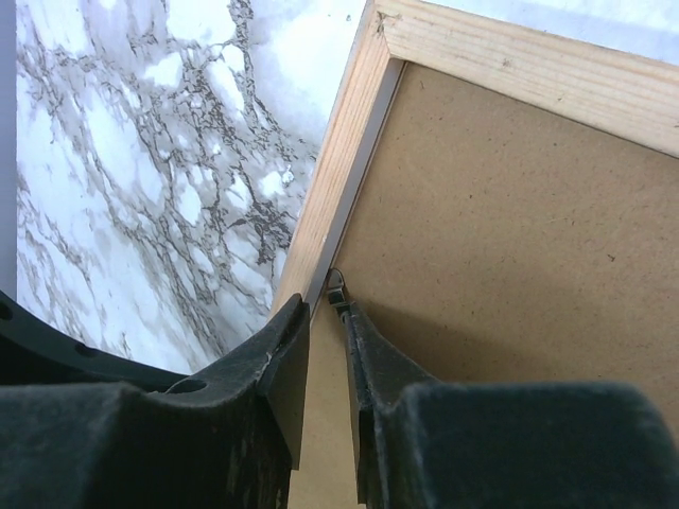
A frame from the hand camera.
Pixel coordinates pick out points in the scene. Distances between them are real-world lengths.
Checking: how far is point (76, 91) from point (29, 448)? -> about 35 centimeters
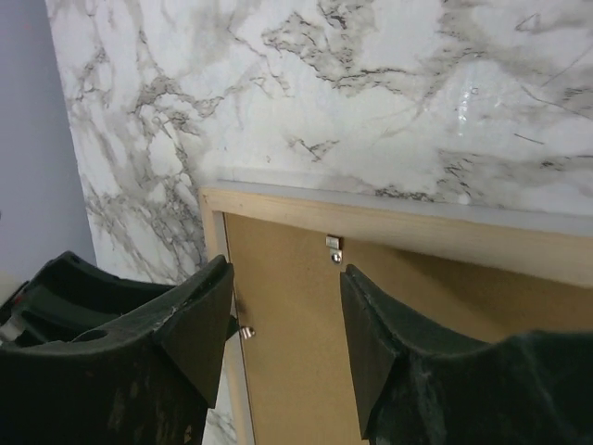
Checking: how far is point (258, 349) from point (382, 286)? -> about 13 centimeters
